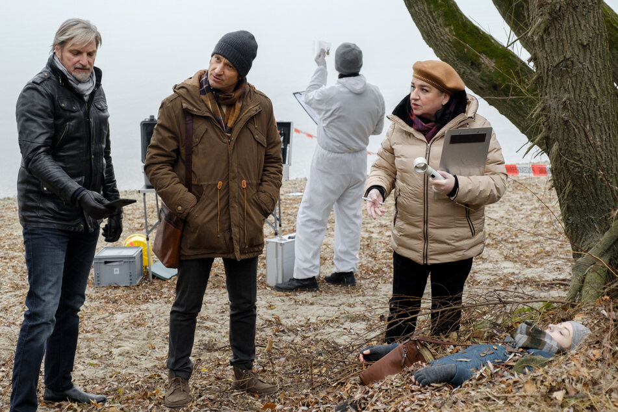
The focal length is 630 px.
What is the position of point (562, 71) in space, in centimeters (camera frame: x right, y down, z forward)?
(148, -78, 365)

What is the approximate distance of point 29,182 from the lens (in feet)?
9.82

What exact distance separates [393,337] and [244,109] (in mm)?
1467

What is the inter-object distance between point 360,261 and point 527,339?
4176 mm

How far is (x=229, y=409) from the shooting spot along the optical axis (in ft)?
10.9

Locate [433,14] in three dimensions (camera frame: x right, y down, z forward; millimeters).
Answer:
(913, -1401, 4586)

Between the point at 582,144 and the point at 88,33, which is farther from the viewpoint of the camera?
the point at 582,144

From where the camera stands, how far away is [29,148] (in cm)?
288

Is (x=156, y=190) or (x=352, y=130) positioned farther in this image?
(x=352, y=130)

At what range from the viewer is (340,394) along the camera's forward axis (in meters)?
3.03

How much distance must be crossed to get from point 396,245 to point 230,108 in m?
1.16

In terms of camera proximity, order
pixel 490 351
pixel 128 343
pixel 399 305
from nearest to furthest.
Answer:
pixel 490 351
pixel 399 305
pixel 128 343

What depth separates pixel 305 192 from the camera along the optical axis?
231 inches

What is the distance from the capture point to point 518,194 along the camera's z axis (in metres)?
11.1

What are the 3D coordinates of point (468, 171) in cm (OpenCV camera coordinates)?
(82, -18, 321)

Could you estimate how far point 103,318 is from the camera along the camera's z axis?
16.8 ft

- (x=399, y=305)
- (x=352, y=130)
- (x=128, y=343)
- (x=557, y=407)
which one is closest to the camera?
(x=557, y=407)

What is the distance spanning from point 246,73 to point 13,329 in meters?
2.93

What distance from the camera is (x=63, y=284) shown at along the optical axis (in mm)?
3248

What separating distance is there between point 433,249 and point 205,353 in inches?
75.0

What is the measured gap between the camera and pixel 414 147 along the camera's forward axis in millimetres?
3262

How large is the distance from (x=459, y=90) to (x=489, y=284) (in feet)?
10.6

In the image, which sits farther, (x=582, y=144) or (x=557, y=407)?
(x=582, y=144)
